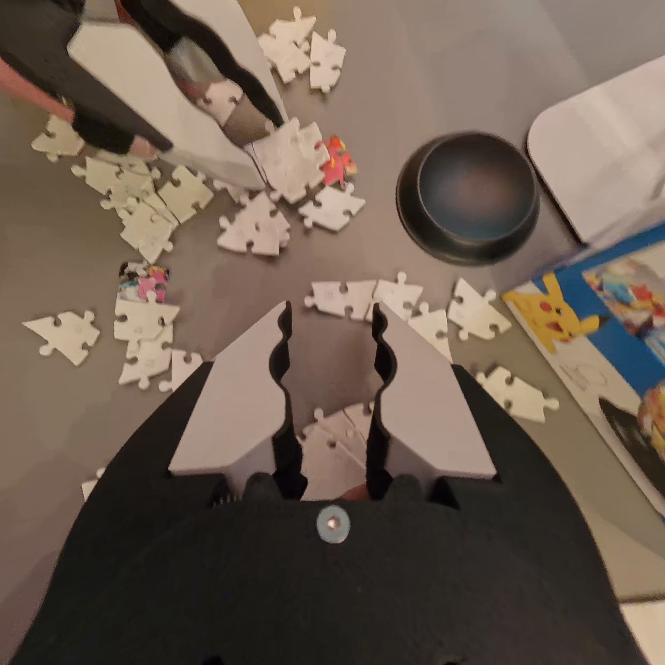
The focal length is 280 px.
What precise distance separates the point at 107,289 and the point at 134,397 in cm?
7.0

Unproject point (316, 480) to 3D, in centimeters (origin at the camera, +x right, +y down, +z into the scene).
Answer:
(-0.9, 8.5, 15.9)

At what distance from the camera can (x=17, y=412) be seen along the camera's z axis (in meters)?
0.17

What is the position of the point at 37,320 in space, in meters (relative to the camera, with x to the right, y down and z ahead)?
(-0.178, -0.007, 0.169)

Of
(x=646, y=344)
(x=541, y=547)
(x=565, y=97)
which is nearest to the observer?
(x=541, y=547)

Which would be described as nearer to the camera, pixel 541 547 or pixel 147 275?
pixel 541 547

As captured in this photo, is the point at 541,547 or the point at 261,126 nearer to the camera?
the point at 541,547

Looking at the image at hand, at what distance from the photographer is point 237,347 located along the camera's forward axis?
0.326ft

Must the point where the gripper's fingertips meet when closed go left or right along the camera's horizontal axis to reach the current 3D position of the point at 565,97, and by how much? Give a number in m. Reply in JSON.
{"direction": "right", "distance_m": 0.159}

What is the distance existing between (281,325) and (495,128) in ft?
0.66

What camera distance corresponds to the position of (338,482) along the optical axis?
159 mm

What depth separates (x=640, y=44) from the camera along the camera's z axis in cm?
19.5

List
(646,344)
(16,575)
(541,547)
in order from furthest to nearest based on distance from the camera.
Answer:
(16,575)
(646,344)
(541,547)

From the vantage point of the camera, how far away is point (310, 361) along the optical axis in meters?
0.17

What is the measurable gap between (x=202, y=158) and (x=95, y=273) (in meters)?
0.10

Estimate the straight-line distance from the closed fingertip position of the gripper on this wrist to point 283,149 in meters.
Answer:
0.11

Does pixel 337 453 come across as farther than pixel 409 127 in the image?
No

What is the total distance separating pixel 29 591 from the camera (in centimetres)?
15.2

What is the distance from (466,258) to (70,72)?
7.86 inches

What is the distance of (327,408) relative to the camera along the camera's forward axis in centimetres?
16.6

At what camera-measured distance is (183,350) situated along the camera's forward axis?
0.17 m

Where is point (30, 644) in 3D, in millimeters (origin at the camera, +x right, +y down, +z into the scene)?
(-43, 45, 40)

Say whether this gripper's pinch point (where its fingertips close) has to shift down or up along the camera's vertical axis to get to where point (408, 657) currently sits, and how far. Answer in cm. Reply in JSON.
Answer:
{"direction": "down", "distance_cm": 5.8}

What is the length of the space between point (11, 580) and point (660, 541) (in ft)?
1.18

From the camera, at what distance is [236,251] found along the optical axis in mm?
178

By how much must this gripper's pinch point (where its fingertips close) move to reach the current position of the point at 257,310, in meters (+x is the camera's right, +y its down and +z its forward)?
(-0.047, 0.001, 0.021)

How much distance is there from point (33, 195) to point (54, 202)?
0.01m
